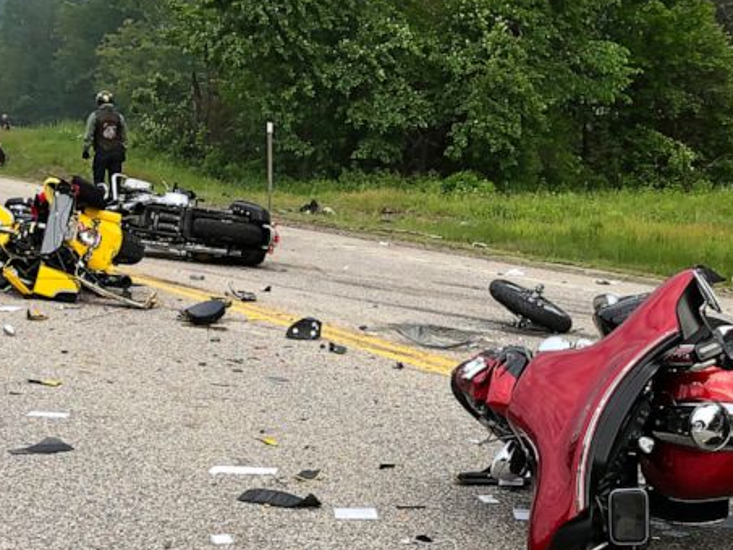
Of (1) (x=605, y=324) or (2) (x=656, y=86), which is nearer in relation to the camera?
(1) (x=605, y=324)

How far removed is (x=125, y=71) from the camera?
67936 millimetres

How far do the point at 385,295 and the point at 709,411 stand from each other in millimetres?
7686

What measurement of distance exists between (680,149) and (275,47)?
13564 mm

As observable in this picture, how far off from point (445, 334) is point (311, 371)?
1.77 meters

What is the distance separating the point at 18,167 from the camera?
33082 mm

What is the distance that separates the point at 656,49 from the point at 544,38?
623 cm

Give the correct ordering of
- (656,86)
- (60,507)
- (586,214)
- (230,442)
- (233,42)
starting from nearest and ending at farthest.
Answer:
(60,507)
(230,442)
(586,214)
(233,42)
(656,86)

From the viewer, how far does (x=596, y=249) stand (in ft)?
51.0

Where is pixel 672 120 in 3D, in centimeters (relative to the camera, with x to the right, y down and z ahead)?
(999, -503, 3662)

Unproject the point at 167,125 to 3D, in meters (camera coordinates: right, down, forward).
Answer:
(-5.96, -4.46, 34.85)

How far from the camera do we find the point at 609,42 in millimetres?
31687

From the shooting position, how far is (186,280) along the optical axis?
11.6 meters

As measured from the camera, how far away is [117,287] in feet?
33.3

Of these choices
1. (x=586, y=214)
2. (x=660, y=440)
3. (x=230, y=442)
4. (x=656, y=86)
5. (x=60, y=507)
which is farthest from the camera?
(x=656, y=86)

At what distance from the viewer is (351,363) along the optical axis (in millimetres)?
7906

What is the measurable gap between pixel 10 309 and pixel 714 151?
31.3 metres

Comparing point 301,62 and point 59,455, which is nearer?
point 59,455

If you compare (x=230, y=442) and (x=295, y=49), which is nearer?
(x=230, y=442)

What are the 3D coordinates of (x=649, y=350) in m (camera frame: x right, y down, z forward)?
(0.96, 0.25, 3.77)

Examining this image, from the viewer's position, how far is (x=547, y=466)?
3.88m

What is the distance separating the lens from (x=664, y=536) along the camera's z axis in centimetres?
445

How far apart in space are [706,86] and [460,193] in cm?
1370
